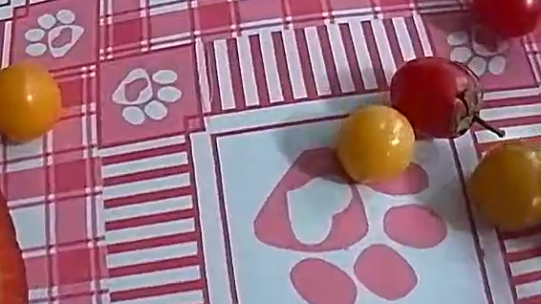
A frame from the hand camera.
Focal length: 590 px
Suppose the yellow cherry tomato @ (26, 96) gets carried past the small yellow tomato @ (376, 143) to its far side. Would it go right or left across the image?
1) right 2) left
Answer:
1
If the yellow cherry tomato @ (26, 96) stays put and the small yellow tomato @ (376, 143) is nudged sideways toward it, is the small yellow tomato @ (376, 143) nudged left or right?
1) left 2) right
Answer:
1
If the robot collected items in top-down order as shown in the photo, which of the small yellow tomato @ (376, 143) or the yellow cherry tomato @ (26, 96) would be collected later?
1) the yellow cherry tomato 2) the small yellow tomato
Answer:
2
